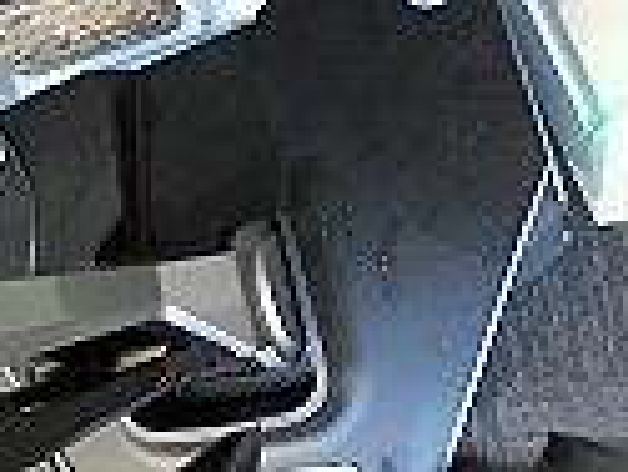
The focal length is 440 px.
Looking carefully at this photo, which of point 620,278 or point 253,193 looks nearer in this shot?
point 253,193

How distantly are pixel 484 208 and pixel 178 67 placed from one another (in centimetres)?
39.5

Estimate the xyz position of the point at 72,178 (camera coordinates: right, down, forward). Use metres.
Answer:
(-0.276, -0.066, 0.508)

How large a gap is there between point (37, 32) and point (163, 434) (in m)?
0.58

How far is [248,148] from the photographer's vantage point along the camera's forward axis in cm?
47.7

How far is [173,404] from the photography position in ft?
1.48

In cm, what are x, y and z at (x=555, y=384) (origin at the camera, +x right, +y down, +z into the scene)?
(34.0, 20.9, 60.6)

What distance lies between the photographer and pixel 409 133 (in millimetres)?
398

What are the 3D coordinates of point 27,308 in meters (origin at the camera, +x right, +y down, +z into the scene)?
(-0.118, 0.030, 0.183)

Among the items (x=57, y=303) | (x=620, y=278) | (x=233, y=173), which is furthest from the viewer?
(x=620, y=278)

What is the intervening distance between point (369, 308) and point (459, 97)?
205mm

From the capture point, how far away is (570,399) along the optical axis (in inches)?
23.62

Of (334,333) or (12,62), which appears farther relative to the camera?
(12,62)

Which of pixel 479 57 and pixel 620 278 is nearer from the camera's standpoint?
pixel 479 57

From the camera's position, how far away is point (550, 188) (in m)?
0.36

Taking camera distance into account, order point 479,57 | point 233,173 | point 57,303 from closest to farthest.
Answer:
point 57,303 < point 479,57 < point 233,173

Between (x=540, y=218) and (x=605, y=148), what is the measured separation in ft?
0.46

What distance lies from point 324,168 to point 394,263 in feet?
0.37

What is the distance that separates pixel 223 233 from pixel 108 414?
17.9 cm

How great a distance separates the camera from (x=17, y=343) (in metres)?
0.18

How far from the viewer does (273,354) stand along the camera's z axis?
33.8cm

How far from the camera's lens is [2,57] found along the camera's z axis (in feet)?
2.21

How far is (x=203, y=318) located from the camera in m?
0.28
